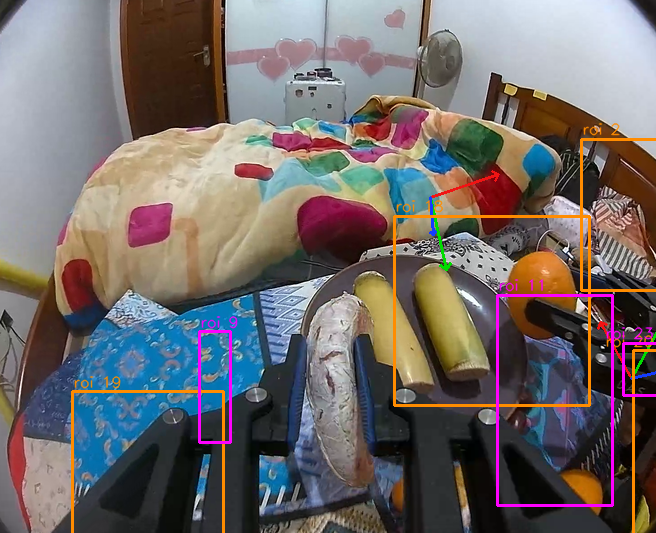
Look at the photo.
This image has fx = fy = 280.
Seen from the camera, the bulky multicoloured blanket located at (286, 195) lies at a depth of 419 mm.
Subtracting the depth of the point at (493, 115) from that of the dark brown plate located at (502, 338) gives -1053 mm.
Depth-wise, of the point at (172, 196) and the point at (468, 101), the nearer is the point at (172, 196).
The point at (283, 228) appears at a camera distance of 406 mm.
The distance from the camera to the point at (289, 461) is 151 mm.
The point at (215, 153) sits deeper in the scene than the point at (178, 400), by 466 mm.
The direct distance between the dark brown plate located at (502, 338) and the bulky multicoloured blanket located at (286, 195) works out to 353 mm.
